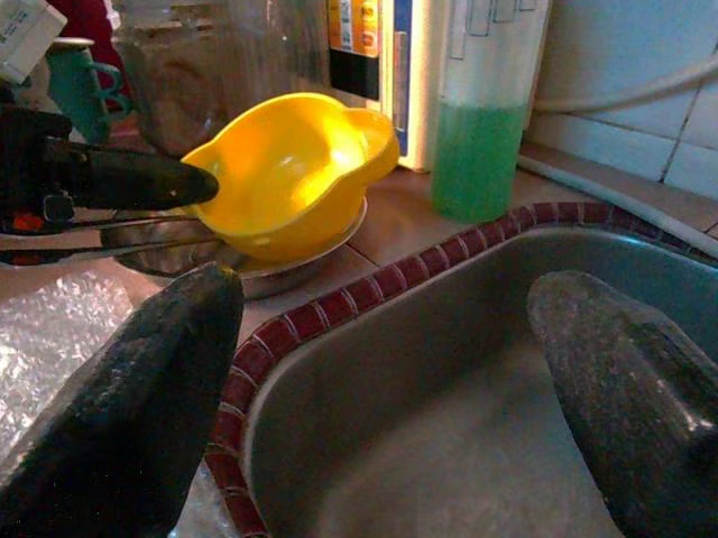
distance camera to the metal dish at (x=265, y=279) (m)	0.250
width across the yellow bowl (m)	0.114
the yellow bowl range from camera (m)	0.304
